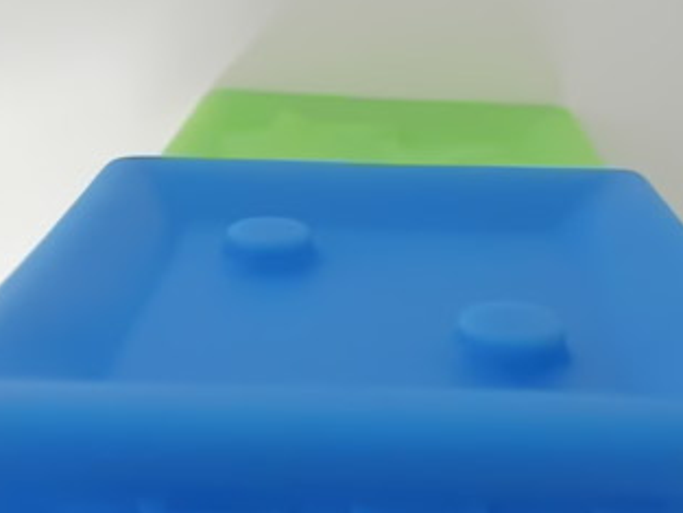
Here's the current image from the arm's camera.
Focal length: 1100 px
[request] 9 cm: is point (485, 424) farther than that from the camera?
[A] Yes
[B] No
[reply] B
[request] 15 cm: is point (609, 442) farther than that from the camera?
[A] Yes
[B] No
[reply] B
[request] 3.3 cm: is point (435, 418) farther than that from the camera?
[A] Yes
[B] No
[reply] A
[request] 20 cm: is point (262, 239) farther than that from the camera?
[A] Yes
[B] No
[reply] B
